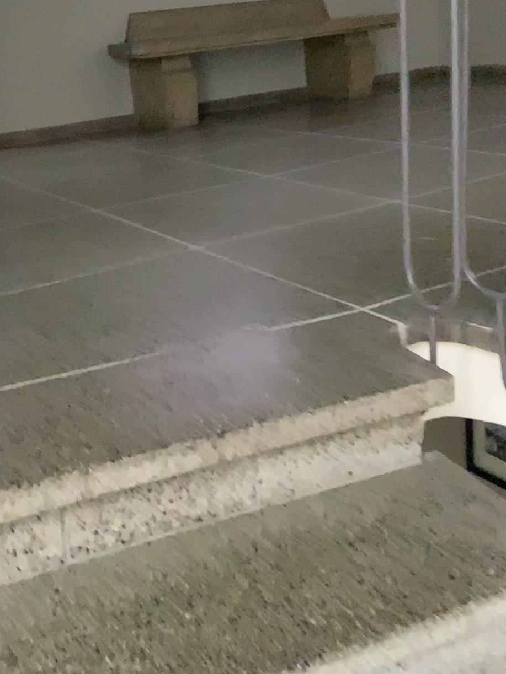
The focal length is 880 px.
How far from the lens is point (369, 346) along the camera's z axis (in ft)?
5.28

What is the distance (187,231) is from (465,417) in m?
1.06

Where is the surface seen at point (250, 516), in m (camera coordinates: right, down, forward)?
(-0.01, 0.28, 1.41)

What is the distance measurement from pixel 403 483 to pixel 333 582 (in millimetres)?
277

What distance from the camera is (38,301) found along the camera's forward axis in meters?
1.99

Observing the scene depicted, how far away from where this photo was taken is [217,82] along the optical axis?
4.86m

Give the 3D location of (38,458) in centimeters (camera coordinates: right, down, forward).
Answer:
(-31, 18, 129)

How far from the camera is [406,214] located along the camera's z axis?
93.8 inches

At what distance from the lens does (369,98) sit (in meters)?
4.89

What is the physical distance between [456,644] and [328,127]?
3236mm

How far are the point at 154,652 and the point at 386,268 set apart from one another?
116 centimetres

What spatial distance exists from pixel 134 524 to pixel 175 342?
44cm

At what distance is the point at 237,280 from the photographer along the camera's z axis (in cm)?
203

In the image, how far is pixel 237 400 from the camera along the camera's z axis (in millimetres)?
1429

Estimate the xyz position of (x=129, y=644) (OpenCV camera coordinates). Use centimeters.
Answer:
(-16, 39, 116)

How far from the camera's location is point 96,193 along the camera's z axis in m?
3.13

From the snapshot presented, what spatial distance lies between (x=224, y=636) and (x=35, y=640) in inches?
9.8

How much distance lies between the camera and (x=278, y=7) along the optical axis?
4865 millimetres
